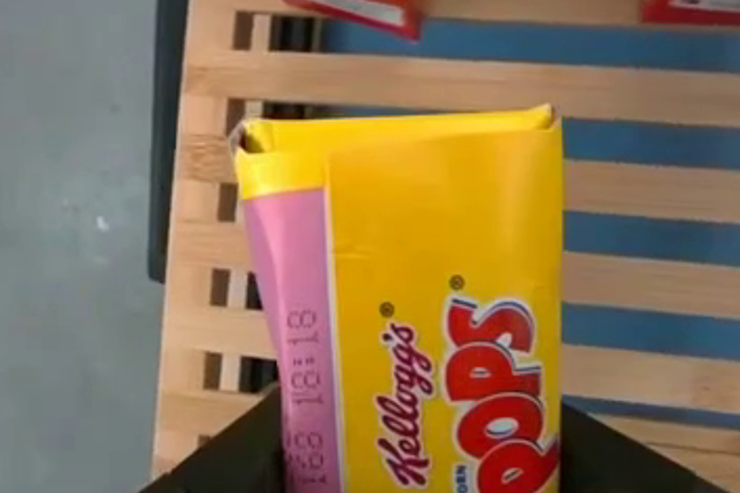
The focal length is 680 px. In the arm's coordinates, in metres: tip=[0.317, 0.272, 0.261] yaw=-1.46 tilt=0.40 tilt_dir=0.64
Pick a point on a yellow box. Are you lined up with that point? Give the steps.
Yellow box: pixel (418, 355)
Where the gripper would land: (412, 416)
Gap right in the picture ~ 0.004 m
Gap up in the picture ~ 0.013 m
Picture right, in the arm's axes = (cos(yaw), sin(yaw)) = (cos(-1.46), sin(-1.46)) = (0.111, -0.994)
Picture up, in the arm's axes = (-sin(yaw), cos(yaw)) = (0.994, 0.111)
Move = gap right * picture right + gap up * picture up = 0.004 * (0.111, -0.994) + 0.013 * (0.994, 0.111) = (0.013, -0.003) m
Target = tip + move = (0.317, 0.272) + (0.013, -0.003) = (0.330, 0.269) m
Length of the move = sqrt(0.013**2 + (-0.003)**2) = 0.013 m
Lined up (within 0.02 m)? 0.013 < 0.02, so yes
